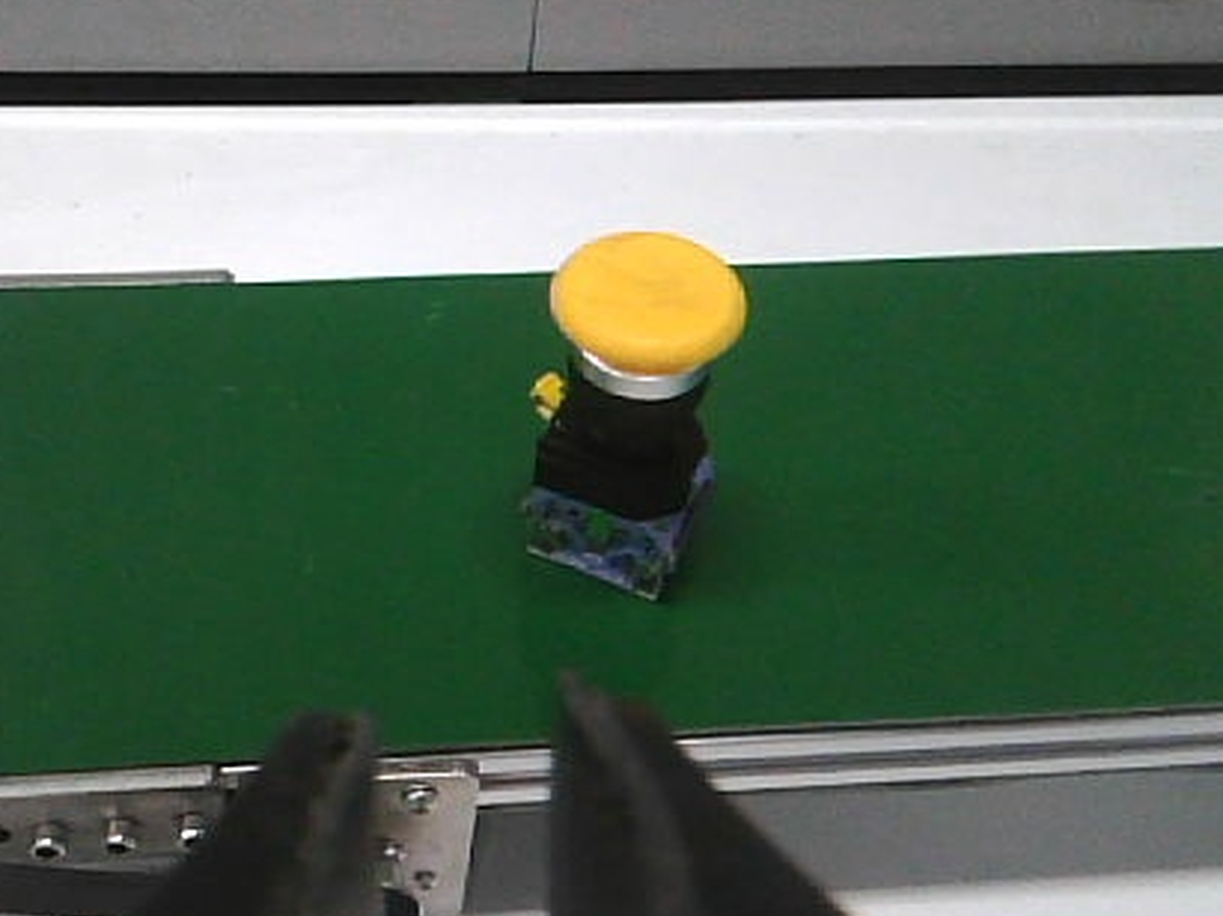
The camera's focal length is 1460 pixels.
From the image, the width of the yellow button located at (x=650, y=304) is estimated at 3.7 cm.
